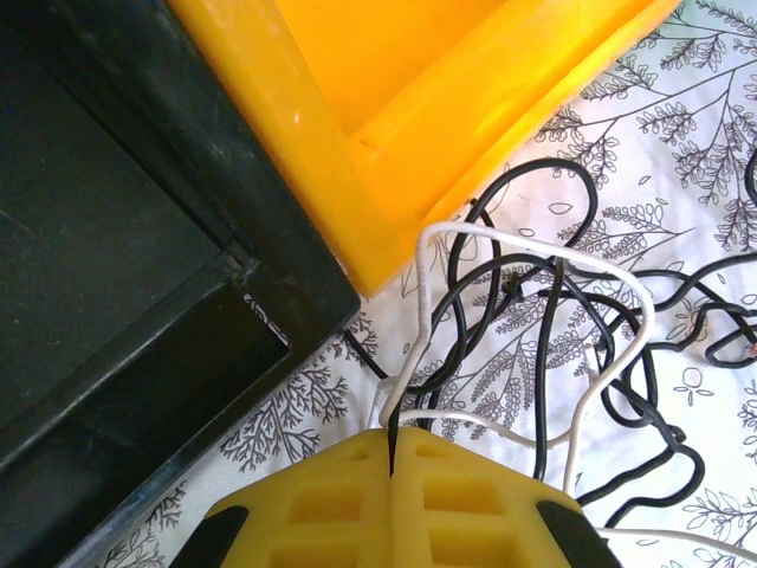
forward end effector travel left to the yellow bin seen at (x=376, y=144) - 9 millimeters
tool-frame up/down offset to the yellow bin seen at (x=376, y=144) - 59 millimeters up
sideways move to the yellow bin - 3 millimeters to the left
